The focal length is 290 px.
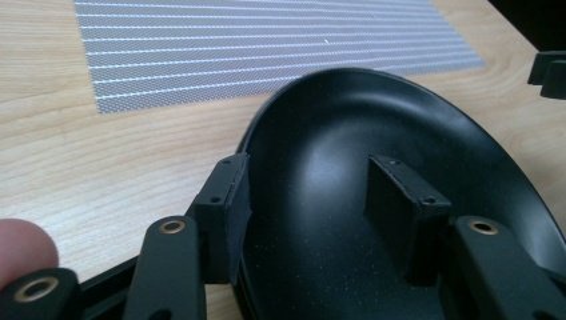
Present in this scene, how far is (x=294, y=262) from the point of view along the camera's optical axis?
0.464ft

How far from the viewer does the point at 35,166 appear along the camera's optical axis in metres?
0.149

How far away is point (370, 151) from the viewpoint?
8.06 inches

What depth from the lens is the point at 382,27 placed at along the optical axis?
34.0 centimetres

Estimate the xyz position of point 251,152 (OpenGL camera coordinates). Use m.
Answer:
(-0.016, 0.004, -0.146)

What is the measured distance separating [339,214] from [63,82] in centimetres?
18.7

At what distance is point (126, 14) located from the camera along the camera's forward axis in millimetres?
220

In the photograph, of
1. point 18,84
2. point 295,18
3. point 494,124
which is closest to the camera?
point 18,84

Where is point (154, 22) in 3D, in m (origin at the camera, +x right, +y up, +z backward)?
(-0.101, 0.108, -0.225)

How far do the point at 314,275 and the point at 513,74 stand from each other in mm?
436

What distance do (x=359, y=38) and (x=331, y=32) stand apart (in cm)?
3.5

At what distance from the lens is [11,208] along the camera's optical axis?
13.7 cm

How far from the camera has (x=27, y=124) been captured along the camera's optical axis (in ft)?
0.517

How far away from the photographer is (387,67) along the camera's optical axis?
0.987 ft

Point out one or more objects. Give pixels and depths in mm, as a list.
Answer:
- plate (373, 120): 211 mm

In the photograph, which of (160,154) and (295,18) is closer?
(160,154)

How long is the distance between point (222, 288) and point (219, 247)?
8.9 centimetres

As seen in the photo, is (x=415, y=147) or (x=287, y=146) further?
(x=415, y=147)
